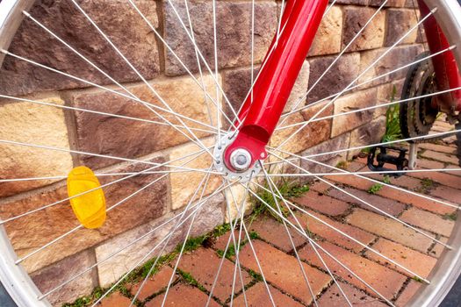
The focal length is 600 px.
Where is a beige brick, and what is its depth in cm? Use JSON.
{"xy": [136, 130], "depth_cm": 86.4}
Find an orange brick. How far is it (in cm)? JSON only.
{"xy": [358, 267], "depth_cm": 93.7}
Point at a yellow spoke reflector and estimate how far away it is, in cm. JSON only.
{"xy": [86, 201], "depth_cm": 77.0}
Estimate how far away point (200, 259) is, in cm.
95.7
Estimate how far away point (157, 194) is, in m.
0.917
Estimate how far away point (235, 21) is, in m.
0.953
